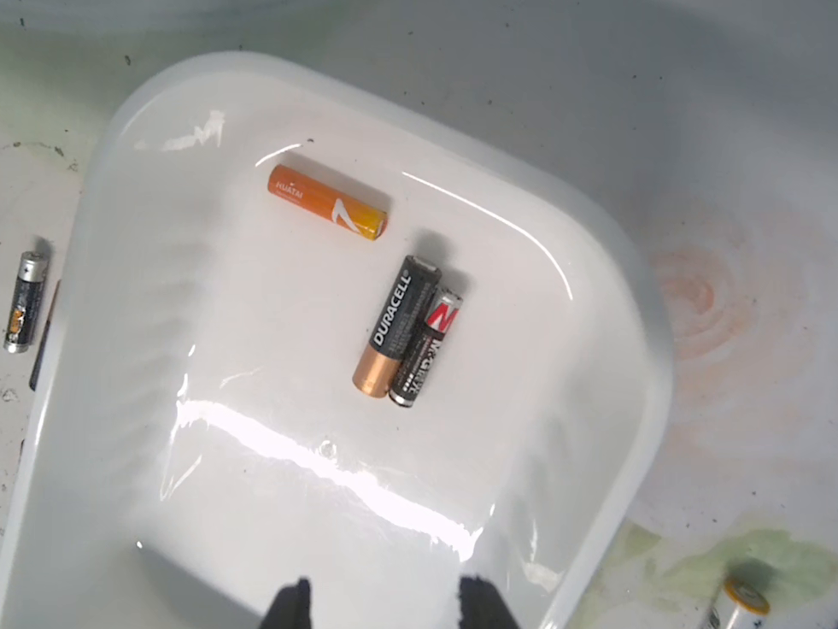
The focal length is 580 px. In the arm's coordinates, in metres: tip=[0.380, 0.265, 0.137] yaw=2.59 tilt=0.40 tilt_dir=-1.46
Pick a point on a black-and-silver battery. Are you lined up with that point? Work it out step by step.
Black-and-silver battery: pixel (35, 268)
Where the gripper would land: (456, 371)
Gap right in the image ≈ -0.186 m
Gap up in the image ≈ 0.028 m
Image right, in the arm's axes = (cos(yaw), sin(yaw)) = (cos(2.59), sin(2.59)) = (-0.852, 0.524)
Image up, in the arm's axes = (-sin(yaw), cos(yaw)) = (-0.524, -0.852)
Move = gap right × image right + gap up × image up = -0.186 × (-0.852, 0.524) + 0.028 × (-0.524, -0.852) = (0.144, -0.121) m
New position = tip + move = (0.380, 0.265) + (0.144, -0.121) = (0.524, 0.144) m
Distance to move = √(0.144² + (-0.121)²) = 0.188 m
Lined up (within 0.02 m)? 0.188 ≥ 0.02, so no
